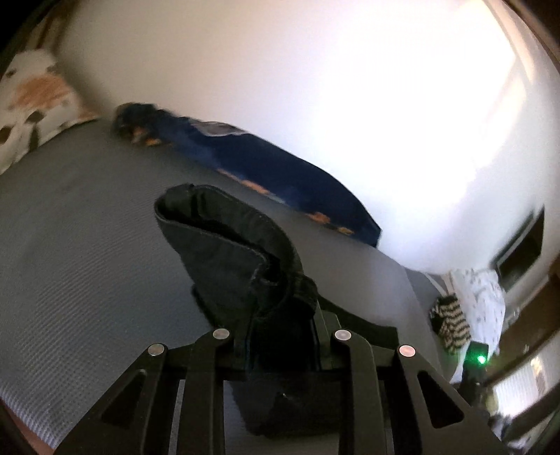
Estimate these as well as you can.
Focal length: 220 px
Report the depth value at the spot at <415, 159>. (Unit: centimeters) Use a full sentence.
The range from the camera to the spot at <415, 159> is 53.6 centimeters.

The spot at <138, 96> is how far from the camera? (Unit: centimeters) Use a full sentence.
Measured from the camera, the spot at <138, 96> is 39.6 centimeters away.

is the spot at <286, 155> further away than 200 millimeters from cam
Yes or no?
Yes.

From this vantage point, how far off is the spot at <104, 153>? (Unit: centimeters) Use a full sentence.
The spot at <104, 153> lies at roughly 30.5 centimeters from the camera.

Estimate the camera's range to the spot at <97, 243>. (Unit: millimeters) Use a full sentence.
From the lens, the spot at <97, 243> is about 210 millimeters away.

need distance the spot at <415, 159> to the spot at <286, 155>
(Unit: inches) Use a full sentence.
The Euclidean distance from the spot at <415, 159> to the spot at <286, 155> measures 15.9 inches.

